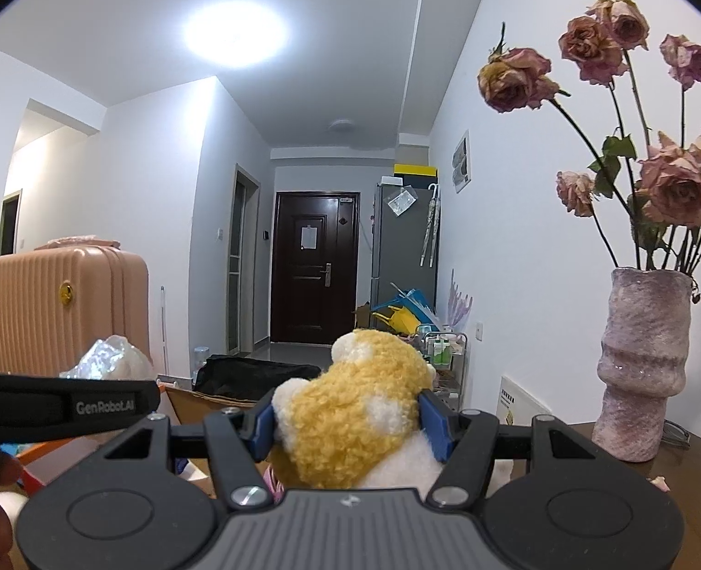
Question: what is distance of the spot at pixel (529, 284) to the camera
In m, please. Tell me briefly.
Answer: Somewhere near 1.11 m.

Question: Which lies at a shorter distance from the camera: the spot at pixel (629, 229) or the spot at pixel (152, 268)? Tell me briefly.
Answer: the spot at pixel (629, 229)

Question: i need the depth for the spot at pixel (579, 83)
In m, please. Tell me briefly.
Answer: Close to 0.67 m.

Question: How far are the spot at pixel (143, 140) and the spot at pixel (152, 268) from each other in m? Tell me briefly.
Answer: Estimated: 1.22 m.

